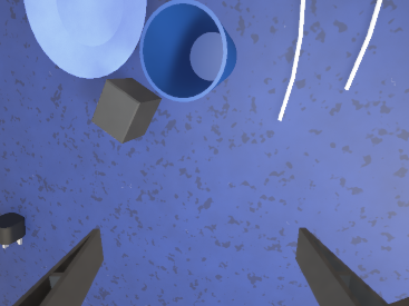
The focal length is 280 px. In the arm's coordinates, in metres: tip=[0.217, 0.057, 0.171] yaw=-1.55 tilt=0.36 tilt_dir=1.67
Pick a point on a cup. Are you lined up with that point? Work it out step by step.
Cup: at (185, 50)
Going straight down, the gripper lands at: (266, 138)
Offset right in the picture ≈ -0.084 m
Offset up in the picture ≈ 0.087 m
Picture right, in the arm's axes = (cos(yaw), sin(yaw)) = (cos(-1.55), sin(-1.55)) = (0.021, -1.000)
Picture up, in the arm's axes = (-sin(yaw), cos(yaw)) = (1.000, 0.021)
Move = offset right × picture right + offset up × picture up = -0.084 × (0.021, -1.000) + 0.087 × (1.000, 0.021) = (0.085, 0.086) m
New position = tip + move = (0.217, 0.057) + (0.085, 0.086) = (0.302, 0.143) m
Length of the move = √(0.085² + 0.086²) = 0.121 m
Lined up (within 0.02 m)? 0.121 ≥ 0.02, so no
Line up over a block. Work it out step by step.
Block: at (125, 109)
Going straight down, the gripper lands at: (266, 138)
Offset right in the picture ≈ -0.136 m
Offset up in the picture ≈ 0.031 m
Picture right, in the arm's axes = (cos(yaw), sin(yaw)) = (cos(-1.55), sin(-1.55)) = (0.021, -1.000)
Picture up, in the arm's axes = (-sin(yaw), cos(yaw)) = (1.000, 0.021)
Move = offset right × picture right + offset up × picture up = -0.136 × (0.021, -1.000) + 0.031 × (1.000, 0.021) = (0.028, 0.137) m
New position = tip + move = (0.217, 0.057) + (0.028, 0.137) = (0.245, 0.194) m
Length of the move = √(0.028² + 0.137²) = 0.140 m
Lined up before moving (within 0.02 m)? 0.140 ≥ 0.02, so no
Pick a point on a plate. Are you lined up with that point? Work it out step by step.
Plate: at (85, 10)
Going straight down, the gripper lands at: (266, 138)
Offset right in the picture ≈ -0.210 m
Offset up in the picture ≈ 0.133 m
Picture right, in the arm's axes = (cos(yaw), sin(yaw)) = (cos(-1.55), sin(-1.55)) = (0.021, -1.000)
Picture up, in the arm's axes = (-sin(yaw), cos(yaw)) = (1.000, 0.021)
Move = offset right × picture right + offset up × picture up = -0.210 × (0.021, -1.000) + 0.133 × (1.000, 0.021) = (0.129, 0.213) m
New position = tip + move = (0.217, 0.057) + (0.129, 0.213) = (0.346, 0.270) m
Length of the move = √(0.129² + 0.213²) = 0.249 m
Lined up (within 0.02 m)? 0.249 ≥ 0.02, so no
